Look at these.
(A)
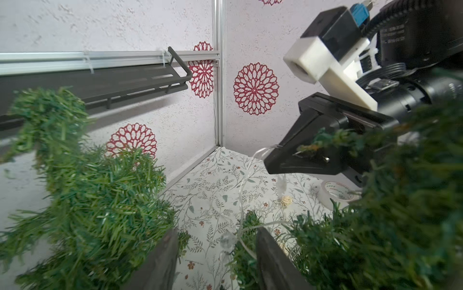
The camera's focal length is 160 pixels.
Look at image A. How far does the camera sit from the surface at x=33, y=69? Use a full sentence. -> The range from the camera to the surface at x=33, y=69 is 26.0 cm.
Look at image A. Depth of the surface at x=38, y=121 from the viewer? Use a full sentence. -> Along the camera's viewing axis, the surface at x=38, y=121 is 14.2 cm out.
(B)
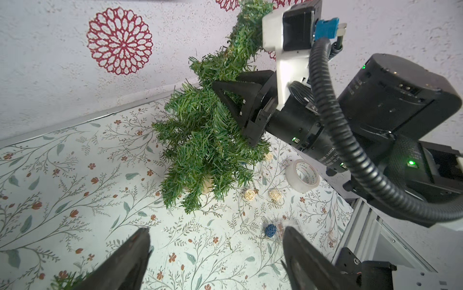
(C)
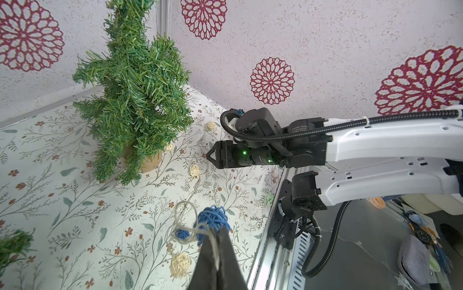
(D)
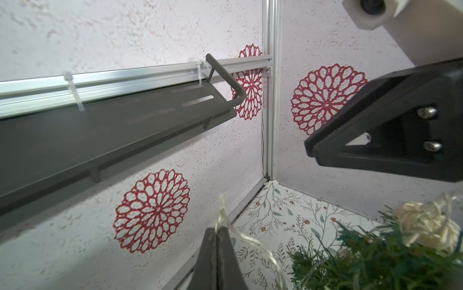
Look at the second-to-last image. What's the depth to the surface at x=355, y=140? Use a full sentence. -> Relative to the camera, the surface at x=355, y=140 sits at a depth of 26.3 cm.
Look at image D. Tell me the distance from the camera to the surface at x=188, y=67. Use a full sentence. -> Along the camera's viewing axis, the surface at x=188, y=67 is 27.8 cm out.
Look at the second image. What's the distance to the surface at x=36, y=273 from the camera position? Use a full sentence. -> The z-distance from the camera to the surface at x=36, y=273 is 29.1 cm.
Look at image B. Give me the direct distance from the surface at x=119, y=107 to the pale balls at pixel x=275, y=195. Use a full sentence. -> In the real scene, the surface at x=119, y=107 and the pale balls at pixel x=275, y=195 are separated by 56.6 cm, point to point.
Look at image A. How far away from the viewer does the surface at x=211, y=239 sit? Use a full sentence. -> The camera sees the surface at x=211, y=239 at a depth of 42.8 cm.
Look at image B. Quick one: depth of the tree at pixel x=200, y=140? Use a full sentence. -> From the lens, the tree at pixel x=200, y=140 is about 27.4 cm away.
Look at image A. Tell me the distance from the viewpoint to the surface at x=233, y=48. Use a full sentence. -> Relative to the camera, the surface at x=233, y=48 sits at a depth of 69.1 cm.
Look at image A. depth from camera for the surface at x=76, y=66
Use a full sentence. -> Relative to the camera, the surface at x=76, y=66 sits at a depth of 31.3 cm.
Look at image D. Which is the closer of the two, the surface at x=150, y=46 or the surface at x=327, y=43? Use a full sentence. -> Looking at the surface at x=150, y=46 and the surface at x=327, y=43, the camera sits closer to the surface at x=150, y=46.
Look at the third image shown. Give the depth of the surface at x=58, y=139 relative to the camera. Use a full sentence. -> The surface at x=58, y=139 lies at roughly 43.9 cm from the camera.
